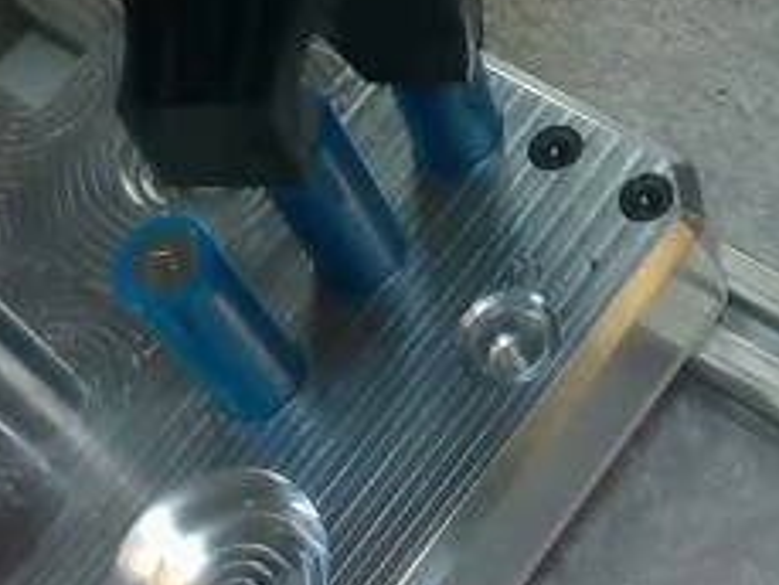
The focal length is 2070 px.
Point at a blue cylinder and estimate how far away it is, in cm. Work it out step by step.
Pixel: (178, 277)
Edges: (173, 349), (243, 285)
Apparent span = √((243 - 173)² + (349 - 285)²) = 95 px
Actual span ≈ 1.6 cm
Depth = focal length · actual span / apparent span = 2070 · 1.6 / 95 = 34.9 cm
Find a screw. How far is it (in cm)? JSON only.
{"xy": [556, 144], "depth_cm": 39.8}
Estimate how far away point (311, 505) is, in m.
0.371
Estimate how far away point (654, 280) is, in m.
0.385
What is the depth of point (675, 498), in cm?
41.8
